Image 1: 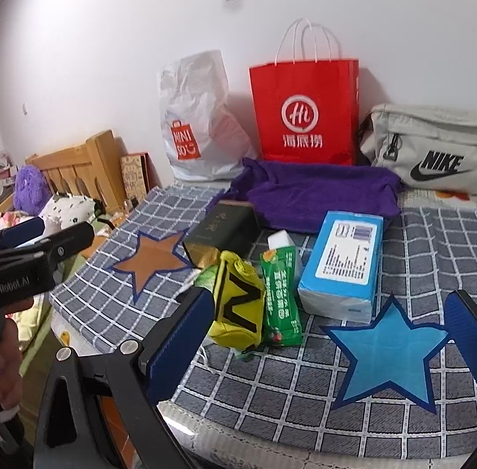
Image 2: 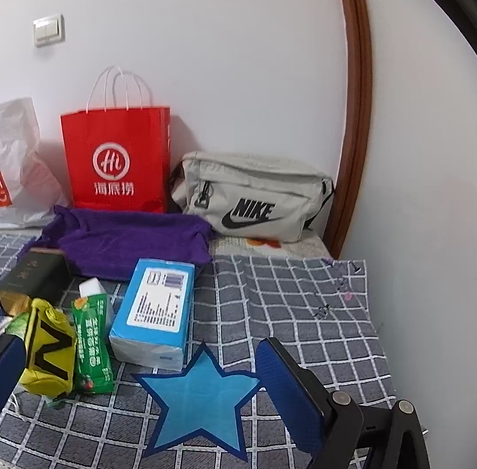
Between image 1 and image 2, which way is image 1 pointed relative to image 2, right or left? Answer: Left
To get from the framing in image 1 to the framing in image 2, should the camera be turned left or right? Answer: Right
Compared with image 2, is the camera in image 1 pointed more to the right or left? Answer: Left
